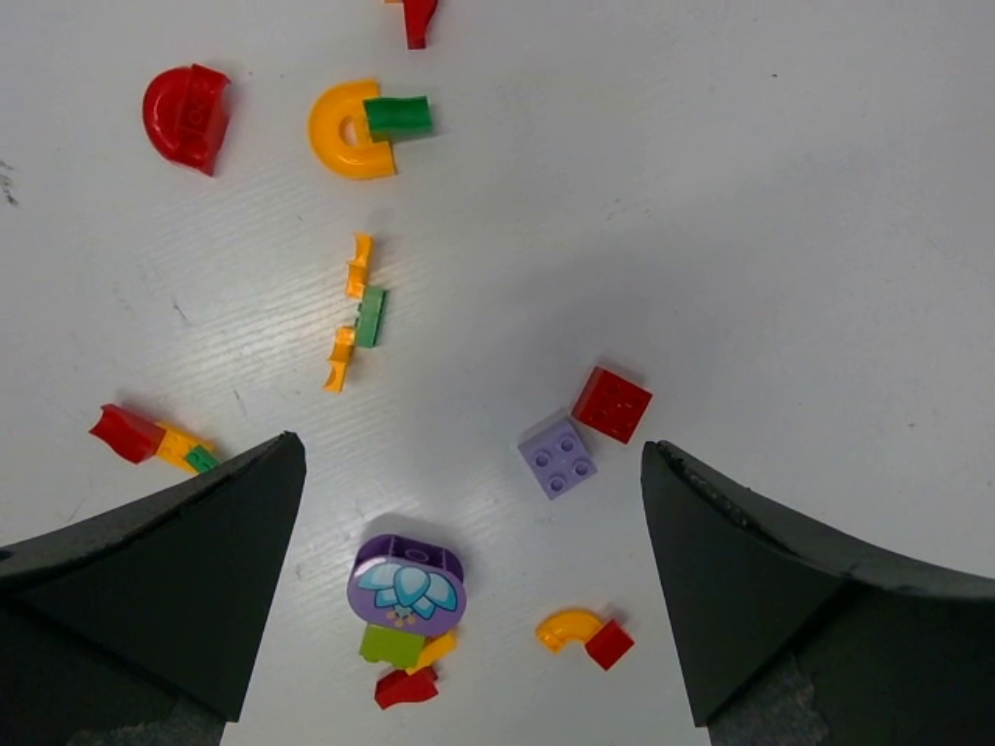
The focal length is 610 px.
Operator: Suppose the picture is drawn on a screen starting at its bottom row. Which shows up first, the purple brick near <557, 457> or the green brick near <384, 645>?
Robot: the green brick
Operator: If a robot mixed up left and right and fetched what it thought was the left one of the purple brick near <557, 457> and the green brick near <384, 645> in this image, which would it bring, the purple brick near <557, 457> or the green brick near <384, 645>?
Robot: the purple brick
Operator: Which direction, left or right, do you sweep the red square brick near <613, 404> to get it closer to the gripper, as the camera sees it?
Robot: left
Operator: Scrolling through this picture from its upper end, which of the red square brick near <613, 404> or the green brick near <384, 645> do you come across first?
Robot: the red square brick
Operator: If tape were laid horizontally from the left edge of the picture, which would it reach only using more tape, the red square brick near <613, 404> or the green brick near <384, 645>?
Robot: the red square brick
